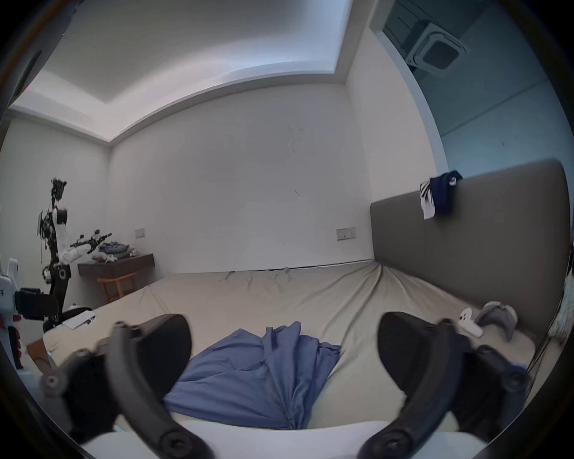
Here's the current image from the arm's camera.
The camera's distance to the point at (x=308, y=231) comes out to 1.5 metres.
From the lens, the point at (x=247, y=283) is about 1.2 metres away.
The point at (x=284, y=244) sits 1.5 metres from the camera.
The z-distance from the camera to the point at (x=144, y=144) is 1.5 metres.
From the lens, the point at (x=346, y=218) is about 1.5 metres away.
